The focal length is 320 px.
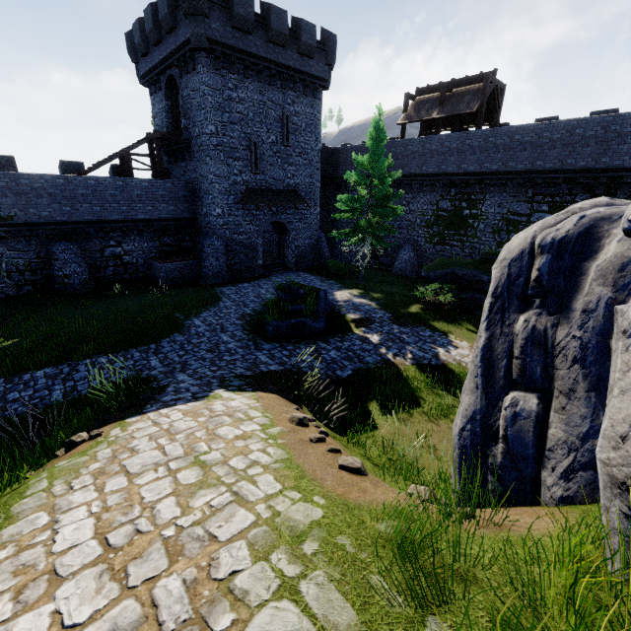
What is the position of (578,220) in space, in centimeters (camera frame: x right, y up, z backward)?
(331, 120, -398)

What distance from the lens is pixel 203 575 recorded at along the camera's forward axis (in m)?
2.12

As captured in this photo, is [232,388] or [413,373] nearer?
[232,388]

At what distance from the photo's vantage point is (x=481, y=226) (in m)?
22.4

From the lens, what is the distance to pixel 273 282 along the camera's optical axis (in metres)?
22.5

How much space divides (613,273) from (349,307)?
46.7 feet

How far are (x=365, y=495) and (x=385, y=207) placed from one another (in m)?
19.6

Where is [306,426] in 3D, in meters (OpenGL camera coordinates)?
(-0.15, -1.81, -5.14)

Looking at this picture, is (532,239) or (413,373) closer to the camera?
(532,239)

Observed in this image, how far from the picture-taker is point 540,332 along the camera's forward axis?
12.5 ft

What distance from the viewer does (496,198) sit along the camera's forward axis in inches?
840

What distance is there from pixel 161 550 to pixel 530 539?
278 centimetres

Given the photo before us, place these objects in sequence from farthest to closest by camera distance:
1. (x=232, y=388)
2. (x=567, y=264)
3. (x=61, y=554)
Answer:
(x=232, y=388) → (x=567, y=264) → (x=61, y=554)

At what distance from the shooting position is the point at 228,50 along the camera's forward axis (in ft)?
62.1

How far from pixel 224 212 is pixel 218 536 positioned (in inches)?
872

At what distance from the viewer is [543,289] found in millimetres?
3963

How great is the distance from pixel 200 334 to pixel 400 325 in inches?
363

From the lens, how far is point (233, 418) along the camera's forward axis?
510 centimetres

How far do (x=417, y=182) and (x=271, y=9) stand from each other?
14766 mm

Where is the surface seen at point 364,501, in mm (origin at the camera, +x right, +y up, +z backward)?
(451, -1717, -2914)

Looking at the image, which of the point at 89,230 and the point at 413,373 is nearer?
the point at 413,373

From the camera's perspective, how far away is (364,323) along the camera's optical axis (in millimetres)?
15281

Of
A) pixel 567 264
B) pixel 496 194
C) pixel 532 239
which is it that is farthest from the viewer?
pixel 496 194
